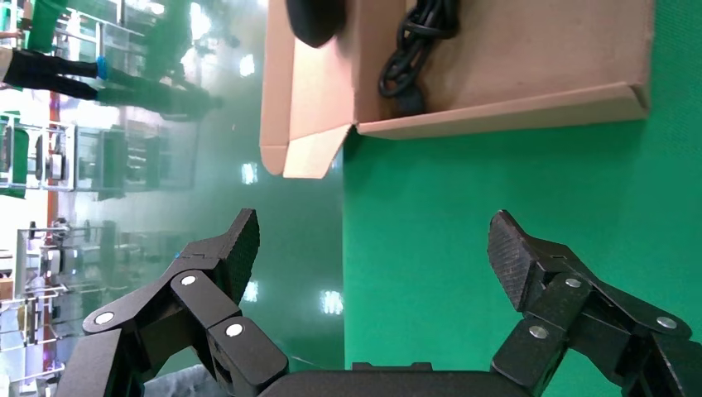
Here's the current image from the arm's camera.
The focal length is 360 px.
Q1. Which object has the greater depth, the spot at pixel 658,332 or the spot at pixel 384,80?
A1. spot at pixel 384,80

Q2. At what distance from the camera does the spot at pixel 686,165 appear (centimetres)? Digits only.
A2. 19

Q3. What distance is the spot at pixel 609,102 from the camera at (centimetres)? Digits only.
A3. 17

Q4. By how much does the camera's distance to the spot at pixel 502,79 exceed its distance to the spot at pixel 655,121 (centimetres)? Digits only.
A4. 6

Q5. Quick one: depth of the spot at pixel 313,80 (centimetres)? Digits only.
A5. 38

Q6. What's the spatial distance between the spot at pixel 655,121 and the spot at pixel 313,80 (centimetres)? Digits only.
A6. 29

